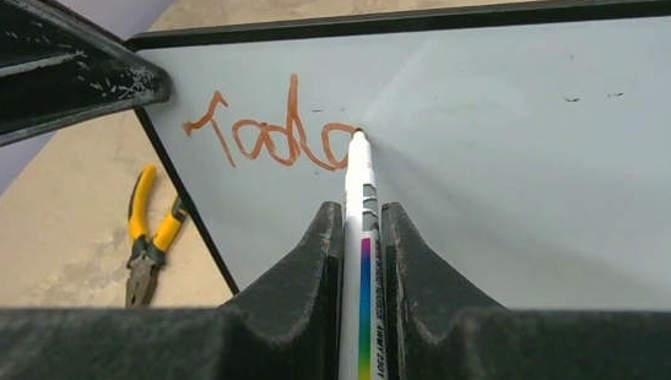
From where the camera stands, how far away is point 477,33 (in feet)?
0.536

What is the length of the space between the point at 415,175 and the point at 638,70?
0.088 metres

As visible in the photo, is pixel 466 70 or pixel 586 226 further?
pixel 586 226

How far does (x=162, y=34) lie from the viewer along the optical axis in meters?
0.204

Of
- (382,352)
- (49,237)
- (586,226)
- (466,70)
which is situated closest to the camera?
(382,352)

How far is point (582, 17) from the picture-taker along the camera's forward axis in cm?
15.0

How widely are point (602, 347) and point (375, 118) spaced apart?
0.560 ft

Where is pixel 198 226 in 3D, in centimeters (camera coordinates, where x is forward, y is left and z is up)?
(27.5, 6.9, -1.8)

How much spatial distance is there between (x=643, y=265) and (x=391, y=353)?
150 millimetres

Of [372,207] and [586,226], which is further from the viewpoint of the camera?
[586,226]

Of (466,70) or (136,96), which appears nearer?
(466,70)

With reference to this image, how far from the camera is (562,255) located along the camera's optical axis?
21.2 cm

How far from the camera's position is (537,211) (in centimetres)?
20.1

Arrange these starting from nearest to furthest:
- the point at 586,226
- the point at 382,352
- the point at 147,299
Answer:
the point at 382,352, the point at 586,226, the point at 147,299

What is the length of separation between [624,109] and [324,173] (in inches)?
4.65

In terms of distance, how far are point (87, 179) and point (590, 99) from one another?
1.577 feet

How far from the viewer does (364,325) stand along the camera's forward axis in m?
0.102

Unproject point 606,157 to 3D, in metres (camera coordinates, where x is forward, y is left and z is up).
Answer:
(0.177, -0.093, 0.011)

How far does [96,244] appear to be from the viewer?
47.4 centimetres

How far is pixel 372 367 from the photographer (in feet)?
0.306

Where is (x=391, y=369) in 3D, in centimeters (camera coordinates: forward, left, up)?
(9.6, -1.0, -3.2)

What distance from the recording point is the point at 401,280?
10.1 cm

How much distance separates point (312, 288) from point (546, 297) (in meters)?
0.164
